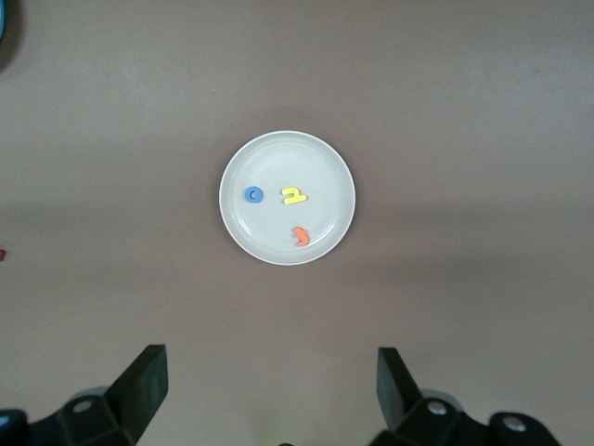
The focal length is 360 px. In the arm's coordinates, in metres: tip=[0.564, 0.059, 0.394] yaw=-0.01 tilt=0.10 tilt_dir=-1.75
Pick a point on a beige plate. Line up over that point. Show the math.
Beige plate: at (278, 163)
Where the gripper would land: (293, 209)
Error right in the picture: about -0.021 m
Error up in the picture: about 0.070 m
Picture right, in the arm's axes = (cos(yaw), sin(yaw)) = (cos(-0.01), sin(-0.01)) = (1.000, -0.010)
Picture up, in the arm's axes = (-sin(yaw), cos(yaw)) = (0.010, 1.000)
Move = error right * picture right + error up * picture up = -0.021 * (1.000, -0.010) + 0.070 * (0.010, 1.000) = (-0.020, 0.070) m
Goal = tip + move = (0.564, 0.059) + (-0.020, 0.070) = (0.544, 0.129) m
Distance to move = sqrt((-0.020)^2 + 0.070^2) = 0.073 m
Lined up before moving (within 0.02 m)? 0.073 >= 0.02, so no
